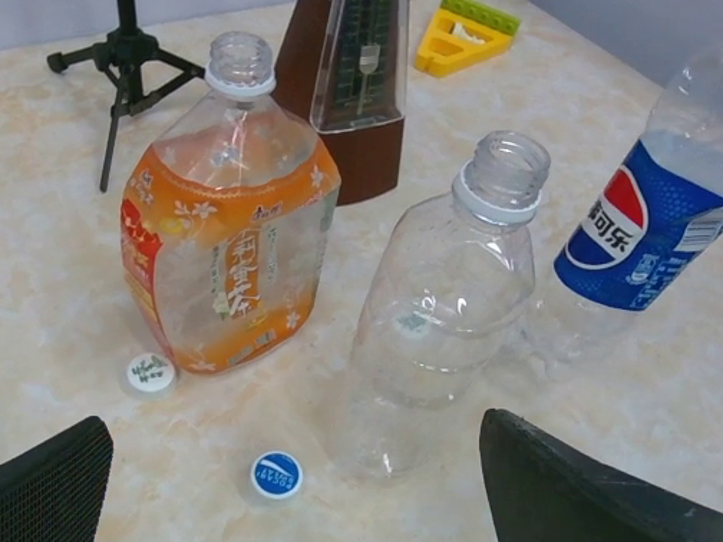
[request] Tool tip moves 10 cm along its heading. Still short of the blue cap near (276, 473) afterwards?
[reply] No.
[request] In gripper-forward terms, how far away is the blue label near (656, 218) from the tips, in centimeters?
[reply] 14.9
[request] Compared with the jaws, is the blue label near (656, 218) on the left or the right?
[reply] right
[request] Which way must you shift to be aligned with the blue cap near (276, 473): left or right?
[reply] left
